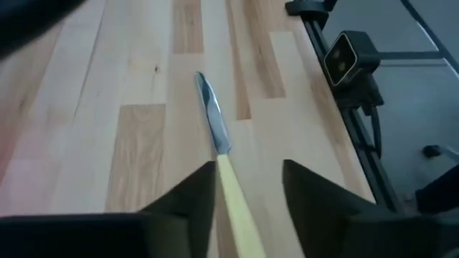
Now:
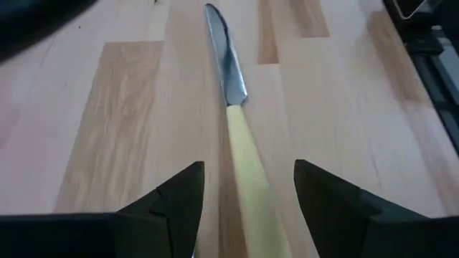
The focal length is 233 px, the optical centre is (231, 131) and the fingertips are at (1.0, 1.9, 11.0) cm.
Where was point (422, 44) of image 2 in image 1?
[348, 102]
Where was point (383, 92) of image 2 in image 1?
[321, 138]
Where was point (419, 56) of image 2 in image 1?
[346, 110]
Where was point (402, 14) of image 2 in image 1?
[333, 82]
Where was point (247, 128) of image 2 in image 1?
[232, 171]
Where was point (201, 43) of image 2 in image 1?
[194, 104]
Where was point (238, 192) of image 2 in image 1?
[229, 218]
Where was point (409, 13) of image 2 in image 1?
[337, 81]
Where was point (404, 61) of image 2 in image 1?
[335, 113]
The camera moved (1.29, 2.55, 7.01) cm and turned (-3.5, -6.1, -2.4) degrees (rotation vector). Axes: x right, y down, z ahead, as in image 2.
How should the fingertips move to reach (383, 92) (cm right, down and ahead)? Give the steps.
Same point in image 1: (321, 138)
Lens distortion: small
Corrected for the turn = (321, 138) rotated by (3.5, 6.1, 2.4) degrees = (351, 128)
Disparity in y = 128 - 92 = 36 px
Pixels from centre = 128 - 131 = -3 px
Depth = (focal length · move down - pixels from centre · move ahead) / disparity = (233 · 2.55 - (-3) · 7.01) / 36 = (594.15 - (-21.03)) / 36 = 615.18 / 36 = 17.1 cm
Right of the camera = (x - centre x) · depth / focal length = (383 - 231) · 17.1 / 233 = 11.2 cm
Down from the camera = (y - centre y) · depth / focal length = (92 - 131) · 17.1 / 233 = -2.9 cm
From the fingertips = (right, down, depth) - fingertips = (11.2, -2.9, 17.1) - (1.0, 1.9, 11.0) = (10.2, -4.8, 6.1) cm
If I closed now, would that point be between the fingertips? no
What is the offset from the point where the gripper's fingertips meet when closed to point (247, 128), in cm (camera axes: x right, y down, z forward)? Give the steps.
Same point in image 1: (232, 171)
Lens distortion: small
Corrected for the turn = (232, 171) rotated by (3.5, 6.1, 2.4) degrees = (255, 157)
Disparity in y = 157 - 128 = 29 px
Pixels from centre = 157 - 131 = 26 px
Depth = (focal length · move down - pixels from centre · move ahead) / disparity = (233 · 2.55 - 26 · 7.01) / 29 = (594.15 - 182.26) / 29 = 411.89 / 29 = 14.2 cm
Right of the camera = (x - centre x) · depth / focal length = (247 - 231) · 14.2 / 233 = 1.0 cm
Down from the camera = (y - centre y) · depth / focal length = (128 - 131) · 14.2 / 233 = -0.2 cm
From the fingertips = (right, down, depth) - fingertips = (1.0, -0.2, 14.2) - (1.0, 1.9, 11.0) = (0.0, -2.1, 3.2) cm
If I closed now, would that point be between the fingertips? no
